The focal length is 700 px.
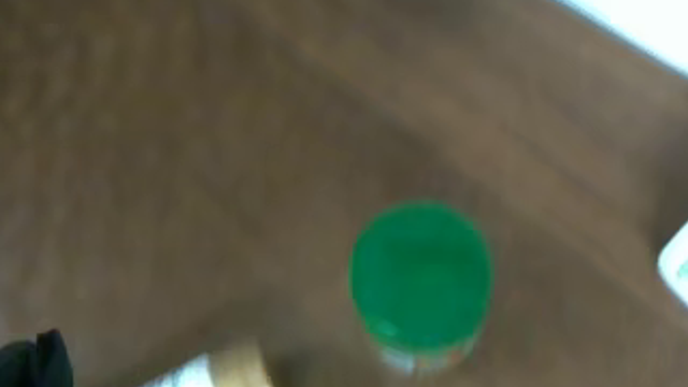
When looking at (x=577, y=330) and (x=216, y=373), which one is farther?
(x=577, y=330)

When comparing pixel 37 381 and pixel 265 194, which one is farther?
pixel 265 194

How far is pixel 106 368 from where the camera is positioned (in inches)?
16.02

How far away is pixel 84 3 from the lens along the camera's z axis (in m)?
0.52

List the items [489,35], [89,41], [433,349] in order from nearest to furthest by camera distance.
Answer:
[433,349] → [489,35] → [89,41]

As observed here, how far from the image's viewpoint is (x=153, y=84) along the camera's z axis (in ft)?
1.59

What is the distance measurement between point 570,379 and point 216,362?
7.31 inches

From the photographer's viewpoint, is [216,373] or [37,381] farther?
[216,373]

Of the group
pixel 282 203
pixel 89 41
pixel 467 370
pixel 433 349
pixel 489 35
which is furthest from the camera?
pixel 89 41

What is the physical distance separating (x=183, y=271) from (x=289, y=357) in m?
0.08

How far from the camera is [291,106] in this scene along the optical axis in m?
0.47

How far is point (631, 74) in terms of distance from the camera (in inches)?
17.53

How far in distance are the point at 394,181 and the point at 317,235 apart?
0.190ft

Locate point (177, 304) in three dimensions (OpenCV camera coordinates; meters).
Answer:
(-0.095, 0.063, 0.418)

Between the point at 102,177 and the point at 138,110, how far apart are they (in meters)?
0.05

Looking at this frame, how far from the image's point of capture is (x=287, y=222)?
0.43 m

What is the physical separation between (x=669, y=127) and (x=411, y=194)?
0.17 m

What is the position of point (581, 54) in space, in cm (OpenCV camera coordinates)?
(16.1, -9.4, 45.6)

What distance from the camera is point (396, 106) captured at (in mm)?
456

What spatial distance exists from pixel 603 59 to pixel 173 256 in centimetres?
30.5

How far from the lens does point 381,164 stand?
1.443ft

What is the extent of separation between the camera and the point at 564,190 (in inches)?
16.47

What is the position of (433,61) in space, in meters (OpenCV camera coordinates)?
(0.061, -0.090, 0.467)
